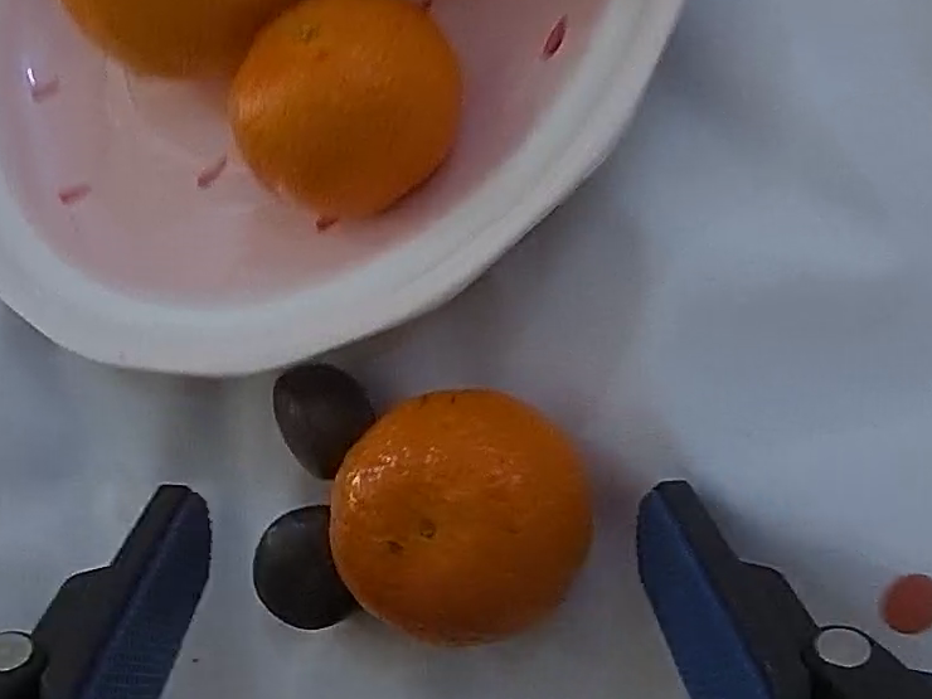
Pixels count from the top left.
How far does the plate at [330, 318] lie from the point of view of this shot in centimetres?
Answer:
approx. 13.4 centimeters
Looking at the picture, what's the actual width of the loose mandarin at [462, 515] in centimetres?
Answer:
approx. 4.2 centimeters
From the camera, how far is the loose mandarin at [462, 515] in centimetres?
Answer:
approx. 11.3 centimeters
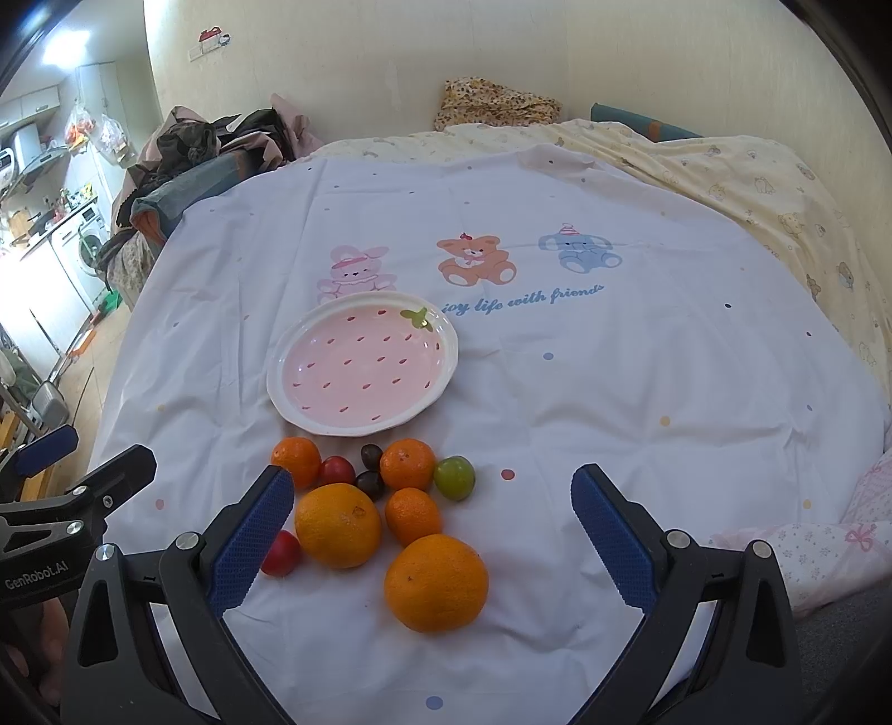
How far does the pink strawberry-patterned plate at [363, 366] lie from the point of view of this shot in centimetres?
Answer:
approx. 36.1 centimeters
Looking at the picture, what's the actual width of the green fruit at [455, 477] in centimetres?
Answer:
approx. 3.1 centimeters
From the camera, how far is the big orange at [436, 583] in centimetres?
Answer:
approx. 16.1 centimeters
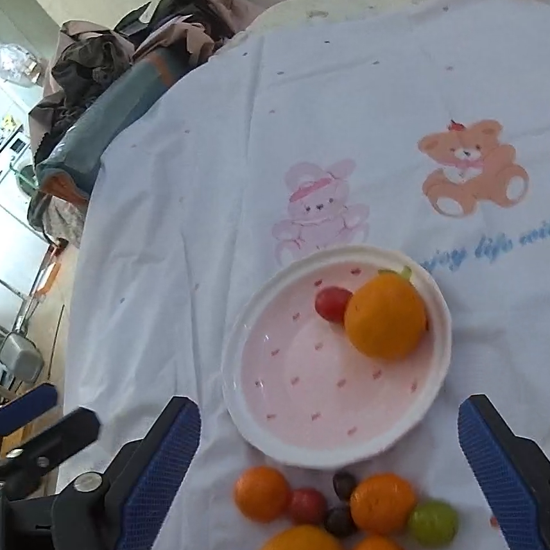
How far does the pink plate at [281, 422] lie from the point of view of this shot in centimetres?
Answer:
approx. 31.1 centimeters
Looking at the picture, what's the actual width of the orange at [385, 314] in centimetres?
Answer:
approx. 6.1 centimeters
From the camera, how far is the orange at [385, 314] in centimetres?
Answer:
approx. 27.6 centimeters
